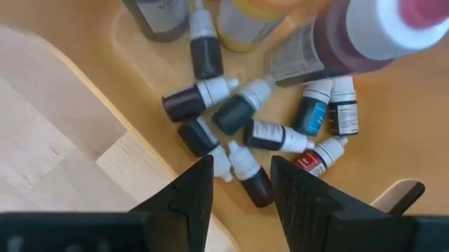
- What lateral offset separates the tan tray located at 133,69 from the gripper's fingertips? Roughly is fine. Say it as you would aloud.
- seven centimetres left
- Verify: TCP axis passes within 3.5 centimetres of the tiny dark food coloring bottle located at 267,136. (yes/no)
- yes
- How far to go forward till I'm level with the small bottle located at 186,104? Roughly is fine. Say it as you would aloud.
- four centimetres
